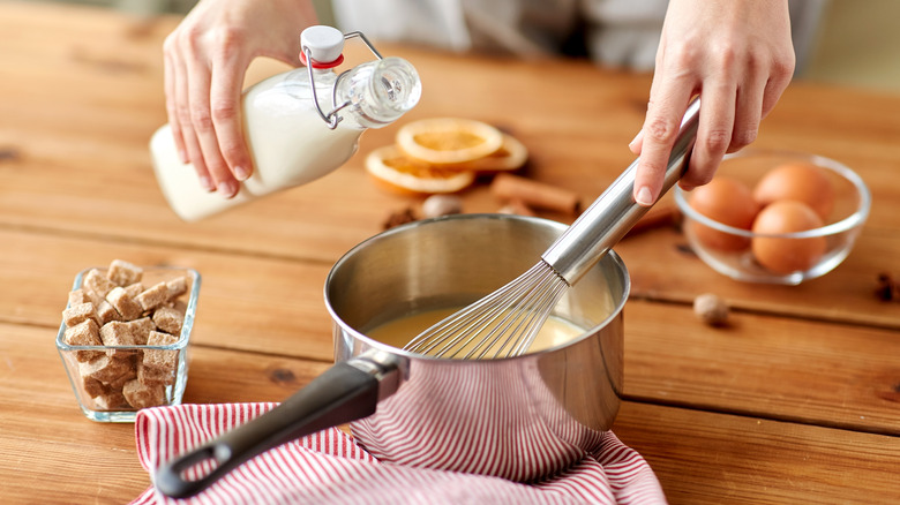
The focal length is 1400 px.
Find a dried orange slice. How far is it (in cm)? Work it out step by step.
Pixel: (413, 173)
Edge pixels: (366, 163), (470, 185)
Size in pixels = √((470 - 366)² + (185 - 163)²) = 106 px
True size ≈ 7.9 cm
Distance = focal length · true size / size in pixels = 1400 · 7.9 / 106 = 104.3 cm
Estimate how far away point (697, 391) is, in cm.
82.4
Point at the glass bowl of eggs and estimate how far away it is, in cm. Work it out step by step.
Pixel: (774, 217)
Edge pixels: (684, 224), (869, 208)
Size in pixels = √((869 - 684)² + (224 - 208)²) = 186 px
True size ≈ 12.5 cm
Distance = focal length · true size / size in pixels = 1400 · 12.5 / 186 = 94.1 cm
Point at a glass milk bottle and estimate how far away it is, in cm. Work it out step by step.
Pixel: (298, 123)
Edge pixels: (166, 197), (406, 61)
Size in pixels = √((406 - 166)² + (197 - 61)²) = 276 px
True size ≈ 15.8 cm
Distance = focal length · true size / size in pixels = 1400 · 15.8 / 276 = 80.1 cm
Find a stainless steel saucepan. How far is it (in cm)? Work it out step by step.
Pixel: (445, 391)
Edge pixels: (158, 470), (622, 318)
Size in pixels = √((622 - 158)² + (470 - 318)²) = 488 px
True size ≈ 25.0 cm
Distance = focal length · true size / size in pixels = 1400 · 25.0 / 488 = 71.7 cm
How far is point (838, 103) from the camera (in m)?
1.177
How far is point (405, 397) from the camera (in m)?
0.697
